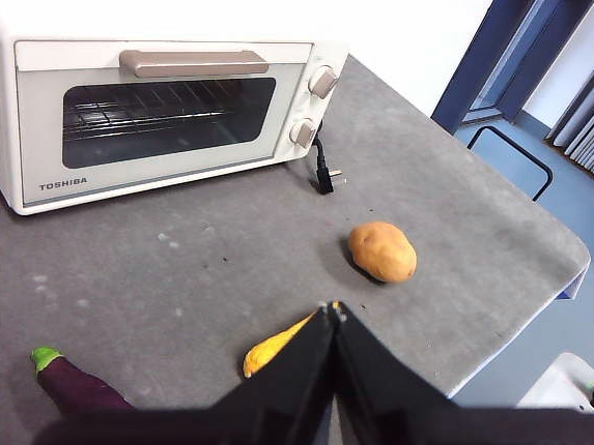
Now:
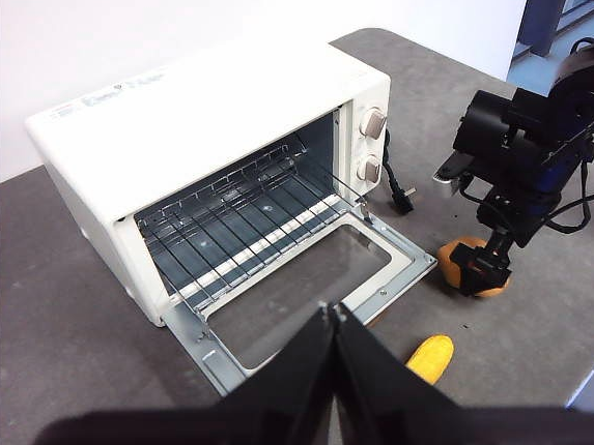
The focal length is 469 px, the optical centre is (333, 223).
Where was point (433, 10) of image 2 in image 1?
[377, 47]
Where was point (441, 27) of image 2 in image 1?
[379, 66]
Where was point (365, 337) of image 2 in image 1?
on the gripper
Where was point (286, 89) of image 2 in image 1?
[249, 8]
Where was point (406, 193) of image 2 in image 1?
[330, 173]
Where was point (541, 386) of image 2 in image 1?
[425, 376]
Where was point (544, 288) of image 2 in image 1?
[440, 292]
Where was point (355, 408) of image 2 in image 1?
on the gripper
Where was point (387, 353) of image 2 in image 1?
on the gripper
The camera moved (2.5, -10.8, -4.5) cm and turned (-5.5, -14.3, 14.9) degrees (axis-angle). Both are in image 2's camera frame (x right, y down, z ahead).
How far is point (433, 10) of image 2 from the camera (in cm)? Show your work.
Same point in image 1: (377, 47)
Lens distortion: small
Without the rotation = (377, 47) rotated by (5.5, 14.3, -14.9) degrees = (445, -38)
Parallax in y = -38 - 10 = -48 px
Pixels from centre = -38 - 223 = -261 px
Depth = (focal length * move down - pixels from centre * move ahead) / parallax = (469 * (-10.8) - (-261) * (-4.5)) / (-48) = (-5065.2 - 1174.5) / (-48) = -6239.7 / (-48) = 130.0 cm
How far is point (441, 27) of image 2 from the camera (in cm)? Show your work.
Same point in image 1: (379, 66)
Lens distortion: small
Without the rotation = (379, 66) rotated by (5.5, 14.3, -14.9) degrees = (453, -18)
Parallax in y = -18 - 27 = -45 px
Pixels from centre = -18 - 223 = -241 px
Depth = (focal length * move down - pixels from centre * move ahead) / parallax = (469 * (-10.8) - (-241) * (-4.5)) / (-45) = (-5065.2 - 1084.5) / (-45) = -6149.7 / (-45) = 136.7 cm
